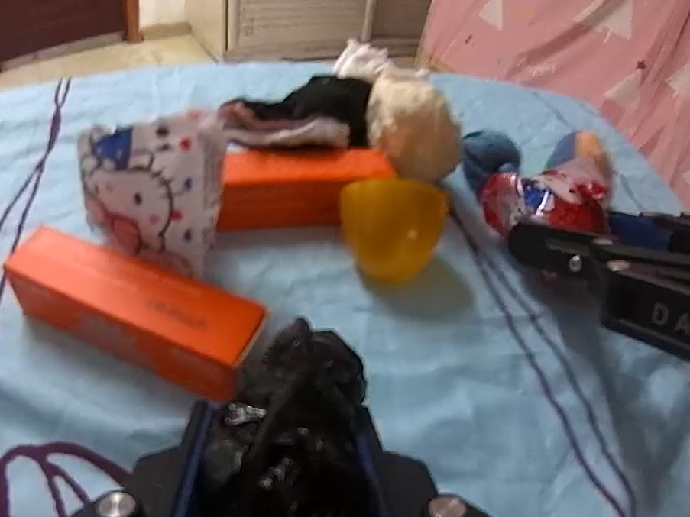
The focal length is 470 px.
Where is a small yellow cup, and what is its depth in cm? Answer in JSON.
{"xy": [393, 221], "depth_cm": 15.8}
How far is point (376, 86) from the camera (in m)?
0.197
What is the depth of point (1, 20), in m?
1.776
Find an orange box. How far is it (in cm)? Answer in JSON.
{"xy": [189, 332], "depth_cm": 13.1}
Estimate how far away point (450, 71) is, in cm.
159.6
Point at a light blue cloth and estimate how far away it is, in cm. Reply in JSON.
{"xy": [538, 415], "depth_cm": 14.5}
